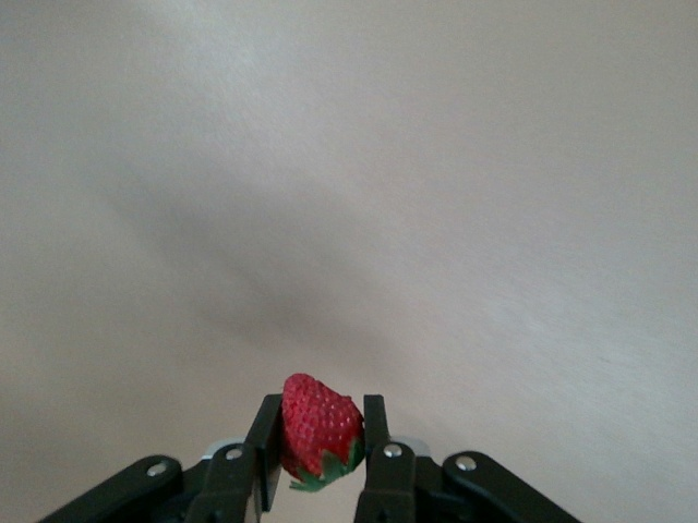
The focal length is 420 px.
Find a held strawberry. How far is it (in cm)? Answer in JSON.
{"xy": [315, 432], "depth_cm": 12.8}
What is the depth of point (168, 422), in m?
0.249
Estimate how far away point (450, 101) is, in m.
0.236
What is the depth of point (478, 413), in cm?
23.0
